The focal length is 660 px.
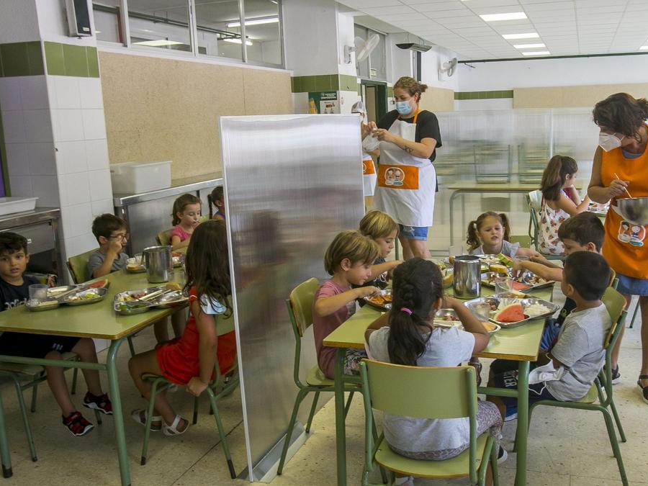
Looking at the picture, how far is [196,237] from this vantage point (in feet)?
8.62

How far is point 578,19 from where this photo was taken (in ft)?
28.9

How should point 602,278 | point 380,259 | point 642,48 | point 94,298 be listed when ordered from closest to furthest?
point 602,278 < point 94,298 < point 380,259 < point 642,48

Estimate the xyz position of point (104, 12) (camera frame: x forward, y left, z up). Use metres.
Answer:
(5.10, 1.68, 1.76)

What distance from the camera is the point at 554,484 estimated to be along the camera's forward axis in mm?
2511

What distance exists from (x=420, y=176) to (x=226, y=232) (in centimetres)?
183

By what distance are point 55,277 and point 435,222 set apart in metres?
3.94

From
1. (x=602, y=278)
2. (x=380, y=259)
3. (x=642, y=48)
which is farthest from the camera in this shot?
(x=642, y=48)

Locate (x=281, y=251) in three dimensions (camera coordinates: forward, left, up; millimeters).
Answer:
(2943, 190, -38)

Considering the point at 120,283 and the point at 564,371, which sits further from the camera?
the point at 120,283

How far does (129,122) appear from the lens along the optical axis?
515 cm

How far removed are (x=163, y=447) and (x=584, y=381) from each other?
5.92 ft

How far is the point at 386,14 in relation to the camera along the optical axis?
25.9 feet

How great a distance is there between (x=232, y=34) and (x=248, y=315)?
4.99 metres

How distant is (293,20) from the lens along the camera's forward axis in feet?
25.4

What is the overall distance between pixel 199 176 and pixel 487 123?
9.28 feet

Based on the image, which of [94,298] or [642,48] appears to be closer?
[94,298]

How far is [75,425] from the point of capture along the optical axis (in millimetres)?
3087

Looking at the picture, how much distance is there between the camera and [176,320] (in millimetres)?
3687

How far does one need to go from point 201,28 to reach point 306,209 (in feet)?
13.0

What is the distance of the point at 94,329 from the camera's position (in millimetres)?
2498

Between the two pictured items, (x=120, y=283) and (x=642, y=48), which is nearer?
(x=120, y=283)

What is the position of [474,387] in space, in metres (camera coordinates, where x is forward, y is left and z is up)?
(1.77, -0.40, -0.39)
